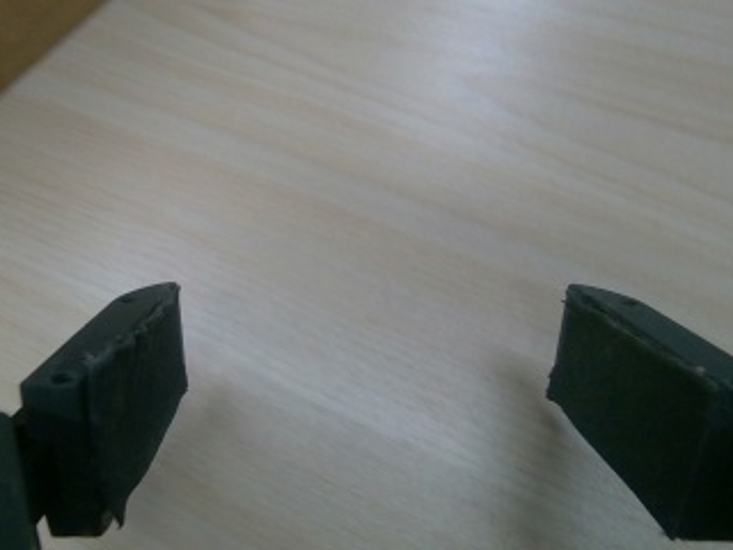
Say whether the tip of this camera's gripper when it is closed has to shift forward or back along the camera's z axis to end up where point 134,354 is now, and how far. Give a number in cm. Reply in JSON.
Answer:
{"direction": "back", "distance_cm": 4.4}

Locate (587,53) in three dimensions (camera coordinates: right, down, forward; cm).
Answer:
(7.3, -7.3, 17.2)

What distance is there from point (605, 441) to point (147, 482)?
8.6cm

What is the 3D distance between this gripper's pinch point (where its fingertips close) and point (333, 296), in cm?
1.2

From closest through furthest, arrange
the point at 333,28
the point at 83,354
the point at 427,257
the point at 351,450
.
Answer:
the point at 83,354, the point at 351,450, the point at 427,257, the point at 333,28

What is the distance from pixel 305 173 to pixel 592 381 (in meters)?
0.091

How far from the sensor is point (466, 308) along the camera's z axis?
0.123 m

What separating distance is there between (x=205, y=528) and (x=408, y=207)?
0.298ft

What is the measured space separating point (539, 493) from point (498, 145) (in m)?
0.094

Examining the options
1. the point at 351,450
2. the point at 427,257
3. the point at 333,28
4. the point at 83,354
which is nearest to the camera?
the point at 83,354

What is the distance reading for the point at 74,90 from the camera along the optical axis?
15.1 cm

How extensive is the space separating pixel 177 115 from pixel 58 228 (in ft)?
0.161

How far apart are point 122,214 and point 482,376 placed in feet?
0.332

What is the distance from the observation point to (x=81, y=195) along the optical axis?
0.132 meters

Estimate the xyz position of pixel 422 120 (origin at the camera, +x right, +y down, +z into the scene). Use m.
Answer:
(0.017, -0.047, 0.153)

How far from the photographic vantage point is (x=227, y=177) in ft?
0.452

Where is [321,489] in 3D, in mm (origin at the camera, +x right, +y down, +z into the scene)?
(-9, 44, 101)

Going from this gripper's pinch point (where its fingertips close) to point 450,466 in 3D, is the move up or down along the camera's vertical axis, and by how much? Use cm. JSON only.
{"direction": "down", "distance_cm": 3.3}

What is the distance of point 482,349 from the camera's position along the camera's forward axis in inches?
4.67

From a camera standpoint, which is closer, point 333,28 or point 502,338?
point 502,338

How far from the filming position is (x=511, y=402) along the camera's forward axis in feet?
0.371

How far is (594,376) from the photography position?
83mm

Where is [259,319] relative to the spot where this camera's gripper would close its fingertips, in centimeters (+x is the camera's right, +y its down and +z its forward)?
(-2.4, 0.4, 0.5)

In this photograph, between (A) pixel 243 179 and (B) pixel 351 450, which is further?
(A) pixel 243 179

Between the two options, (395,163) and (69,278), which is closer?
(69,278)

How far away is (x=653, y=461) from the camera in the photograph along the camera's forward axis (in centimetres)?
7.1

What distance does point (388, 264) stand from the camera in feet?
0.419
